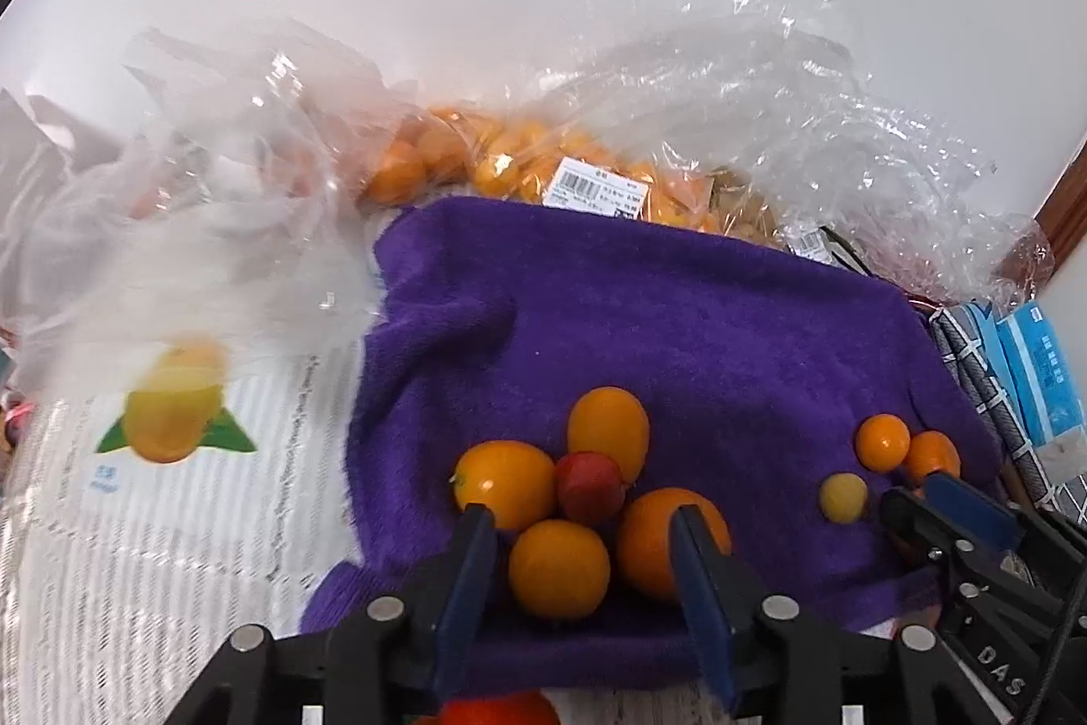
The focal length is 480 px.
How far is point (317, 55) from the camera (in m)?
0.14
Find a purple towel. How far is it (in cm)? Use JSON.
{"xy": [756, 358], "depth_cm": 25.9}
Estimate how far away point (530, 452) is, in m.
0.16
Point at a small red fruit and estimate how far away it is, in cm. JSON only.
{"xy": [587, 479], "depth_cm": 15.1}
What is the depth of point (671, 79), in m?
0.29
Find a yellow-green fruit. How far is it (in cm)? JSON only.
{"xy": [844, 493], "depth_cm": 20.3}
